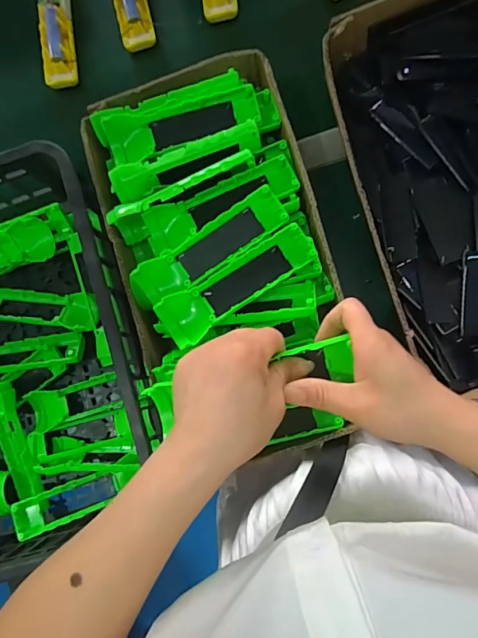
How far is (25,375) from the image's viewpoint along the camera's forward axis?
22.03 inches

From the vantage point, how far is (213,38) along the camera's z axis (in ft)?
1.930

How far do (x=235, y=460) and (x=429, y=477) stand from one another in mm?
208

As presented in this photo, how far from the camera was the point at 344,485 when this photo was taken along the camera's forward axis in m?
0.350

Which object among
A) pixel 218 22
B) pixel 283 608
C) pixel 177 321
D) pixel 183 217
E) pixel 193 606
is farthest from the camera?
pixel 218 22

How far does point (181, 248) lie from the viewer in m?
0.436

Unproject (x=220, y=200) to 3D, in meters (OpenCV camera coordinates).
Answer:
(-0.020, -0.128, 0.471)

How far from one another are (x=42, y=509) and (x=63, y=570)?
313 millimetres

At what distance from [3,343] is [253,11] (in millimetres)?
545

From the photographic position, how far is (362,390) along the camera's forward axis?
10.99 inches

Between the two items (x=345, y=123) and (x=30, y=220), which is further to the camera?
(x=30, y=220)

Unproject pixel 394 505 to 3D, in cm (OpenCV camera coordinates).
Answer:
(12.6, 15.1, 32.6)

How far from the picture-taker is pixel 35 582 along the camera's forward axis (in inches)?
9.46

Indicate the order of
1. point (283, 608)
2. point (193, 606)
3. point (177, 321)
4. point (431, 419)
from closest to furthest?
point (283, 608)
point (193, 606)
point (431, 419)
point (177, 321)

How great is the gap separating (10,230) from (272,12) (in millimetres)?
438

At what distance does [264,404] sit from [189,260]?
0.218 metres

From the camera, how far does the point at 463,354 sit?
0.440 meters

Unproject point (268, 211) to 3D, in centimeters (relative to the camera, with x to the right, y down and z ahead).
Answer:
(3.1, -10.8, 43.6)

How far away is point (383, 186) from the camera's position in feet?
1.540

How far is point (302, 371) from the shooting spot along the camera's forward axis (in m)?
0.308

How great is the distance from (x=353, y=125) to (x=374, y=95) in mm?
50

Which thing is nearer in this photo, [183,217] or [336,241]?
[183,217]

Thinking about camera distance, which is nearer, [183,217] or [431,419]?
[431,419]
